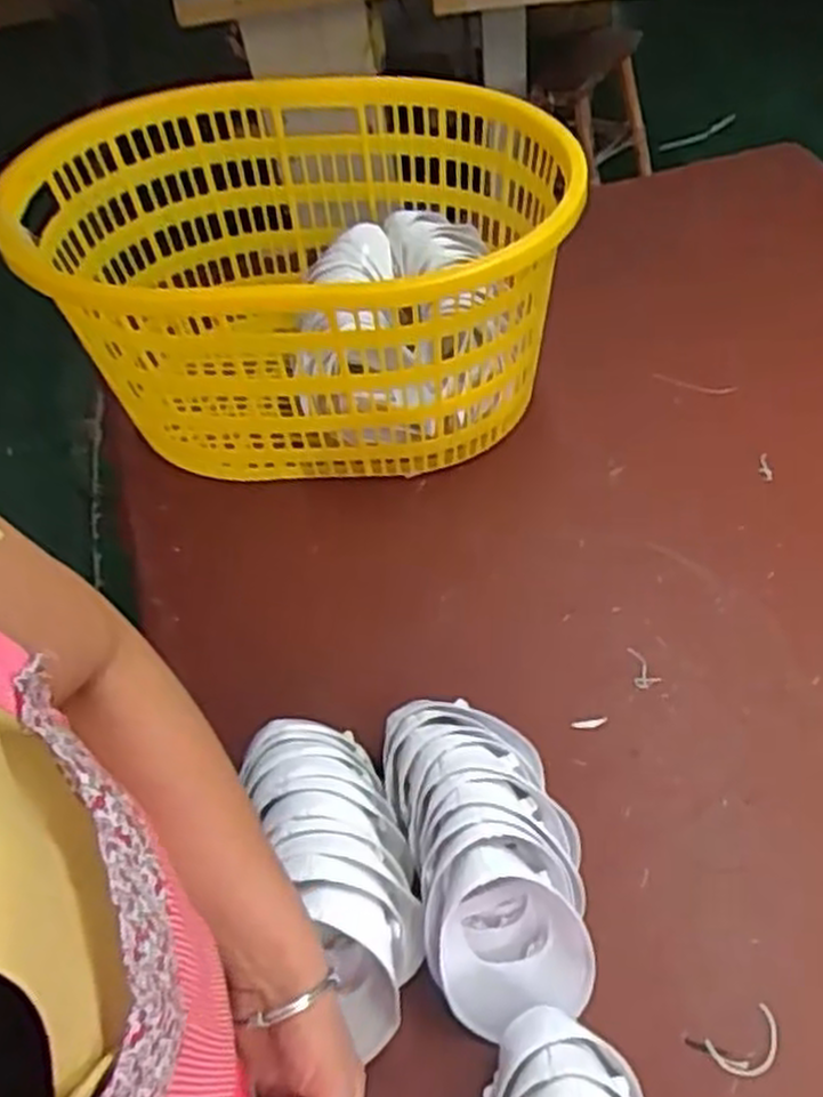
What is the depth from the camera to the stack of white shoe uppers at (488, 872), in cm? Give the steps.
Edge pixels: (414, 701), (497, 1046)
Real span parallel to the image plane ≈ 29.7 cm
Span in the image = sqrt((497 - 414)^2 + (1046 - 701)^2) = 355 px
Focal length ≈ 890 px
Depth = focal length * real span / span in the image = 890 * 29.7 / 355 = 74.5 cm
